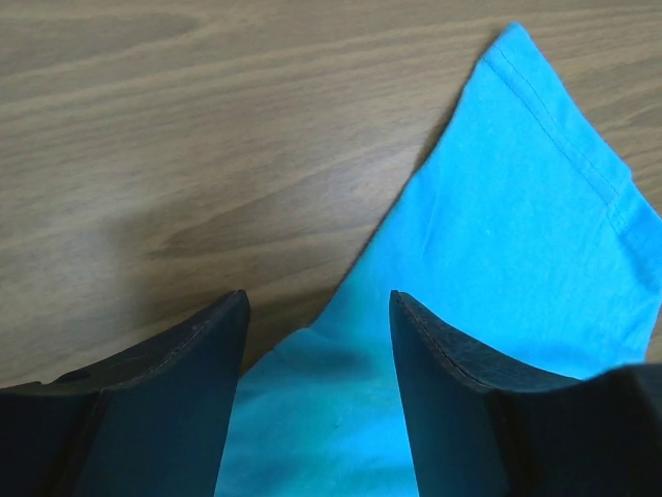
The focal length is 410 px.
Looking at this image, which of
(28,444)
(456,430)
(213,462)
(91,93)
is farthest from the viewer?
(91,93)

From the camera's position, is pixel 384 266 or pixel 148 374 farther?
pixel 384 266

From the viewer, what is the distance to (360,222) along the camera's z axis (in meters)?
0.17

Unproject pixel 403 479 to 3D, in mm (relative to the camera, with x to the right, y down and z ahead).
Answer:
(32, 103, 183)

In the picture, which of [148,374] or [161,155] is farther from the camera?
[161,155]

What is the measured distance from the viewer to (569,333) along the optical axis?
0.21m

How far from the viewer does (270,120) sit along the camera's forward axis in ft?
0.49

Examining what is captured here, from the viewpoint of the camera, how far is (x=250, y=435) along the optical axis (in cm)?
15.8

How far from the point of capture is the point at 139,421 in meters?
0.07

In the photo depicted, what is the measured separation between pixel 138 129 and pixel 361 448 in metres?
0.15

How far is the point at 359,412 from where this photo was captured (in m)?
0.17

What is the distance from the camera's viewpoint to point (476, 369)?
0.08 m

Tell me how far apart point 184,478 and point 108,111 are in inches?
4.50

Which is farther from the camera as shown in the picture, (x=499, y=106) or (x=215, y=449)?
(x=499, y=106)

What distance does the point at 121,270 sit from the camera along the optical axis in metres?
0.14

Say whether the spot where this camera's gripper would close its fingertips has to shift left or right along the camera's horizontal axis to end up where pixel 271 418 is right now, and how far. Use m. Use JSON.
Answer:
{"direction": "left", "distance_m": 0.019}

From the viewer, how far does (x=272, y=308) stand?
0.16 meters

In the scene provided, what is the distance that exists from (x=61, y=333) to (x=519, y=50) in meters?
0.21

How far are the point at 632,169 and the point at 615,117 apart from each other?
3.0 centimetres

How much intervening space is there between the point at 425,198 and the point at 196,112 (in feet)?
0.32

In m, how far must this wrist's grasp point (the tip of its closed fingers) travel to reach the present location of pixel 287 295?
0.02

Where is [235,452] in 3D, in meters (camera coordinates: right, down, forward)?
(-0.038, 0.077, 0.156)

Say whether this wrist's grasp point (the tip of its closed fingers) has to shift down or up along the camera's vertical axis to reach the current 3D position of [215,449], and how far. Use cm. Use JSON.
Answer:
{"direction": "down", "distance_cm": 3.7}

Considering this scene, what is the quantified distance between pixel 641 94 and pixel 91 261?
268 millimetres

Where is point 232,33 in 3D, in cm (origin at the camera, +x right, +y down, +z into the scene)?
(-3.6, -7.8, 14.2)

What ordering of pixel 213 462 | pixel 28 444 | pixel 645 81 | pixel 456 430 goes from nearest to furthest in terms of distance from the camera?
pixel 28 444
pixel 456 430
pixel 213 462
pixel 645 81

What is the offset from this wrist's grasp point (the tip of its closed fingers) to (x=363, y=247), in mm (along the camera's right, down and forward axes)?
(18, -19, 18)
